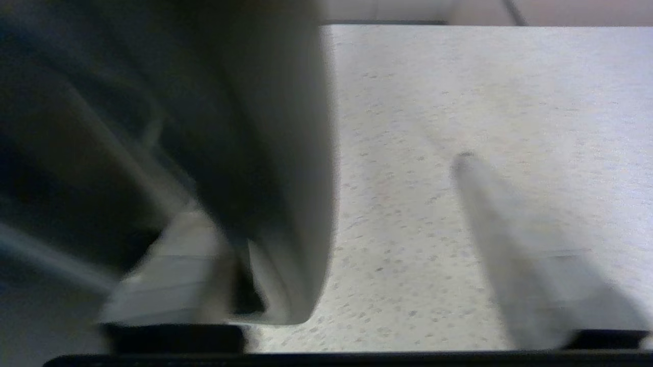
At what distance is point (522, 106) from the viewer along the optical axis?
262mm

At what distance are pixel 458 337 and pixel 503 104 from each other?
182mm

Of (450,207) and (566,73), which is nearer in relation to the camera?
(450,207)

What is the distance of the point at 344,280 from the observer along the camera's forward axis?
0.635 ft

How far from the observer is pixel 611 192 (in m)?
0.230

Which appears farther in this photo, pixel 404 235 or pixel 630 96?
pixel 630 96

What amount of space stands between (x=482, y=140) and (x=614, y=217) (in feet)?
0.326

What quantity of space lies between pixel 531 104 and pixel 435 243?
15.3 cm

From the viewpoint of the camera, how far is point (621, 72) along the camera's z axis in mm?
290

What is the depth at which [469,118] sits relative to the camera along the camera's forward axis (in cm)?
25.3

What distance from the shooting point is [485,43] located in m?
0.304

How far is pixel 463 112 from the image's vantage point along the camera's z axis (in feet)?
0.839

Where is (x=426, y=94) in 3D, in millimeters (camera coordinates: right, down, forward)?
(79, -73, 265)

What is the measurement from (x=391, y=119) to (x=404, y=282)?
0.398ft

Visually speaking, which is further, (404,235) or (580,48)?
(580,48)

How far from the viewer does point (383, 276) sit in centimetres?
19.7

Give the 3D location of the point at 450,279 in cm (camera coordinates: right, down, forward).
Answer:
(7.3, 5.8, 19.8)

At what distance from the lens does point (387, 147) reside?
23.6 centimetres

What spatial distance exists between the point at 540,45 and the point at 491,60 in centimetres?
5.9

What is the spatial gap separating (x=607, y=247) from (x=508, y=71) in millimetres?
159

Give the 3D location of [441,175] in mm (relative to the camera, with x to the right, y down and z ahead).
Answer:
(76, -6, 224)
